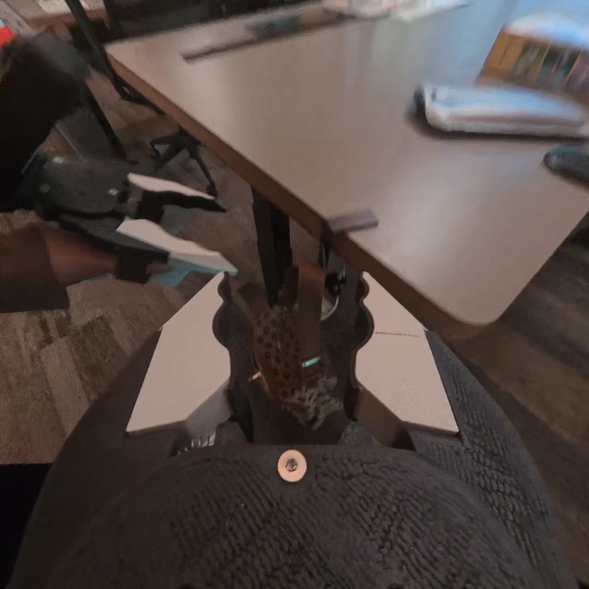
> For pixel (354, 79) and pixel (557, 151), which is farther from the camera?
pixel (354, 79)
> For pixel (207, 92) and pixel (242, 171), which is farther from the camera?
pixel (207, 92)
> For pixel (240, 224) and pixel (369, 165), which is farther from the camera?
pixel (240, 224)
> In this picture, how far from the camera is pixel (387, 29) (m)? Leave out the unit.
0.528
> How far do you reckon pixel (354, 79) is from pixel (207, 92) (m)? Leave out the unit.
0.229
